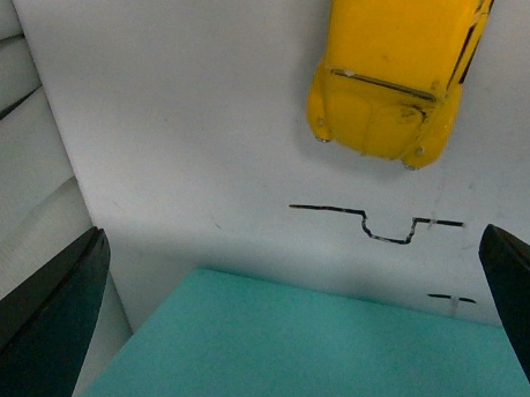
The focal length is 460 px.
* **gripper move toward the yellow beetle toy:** Right 3.3 cm, then up 4.2 cm, then forward 3.3 cm
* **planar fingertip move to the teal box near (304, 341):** Right 1.6 cm, then down 10.4 cm
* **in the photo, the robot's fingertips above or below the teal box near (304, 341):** Above
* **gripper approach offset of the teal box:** 4.7 cm
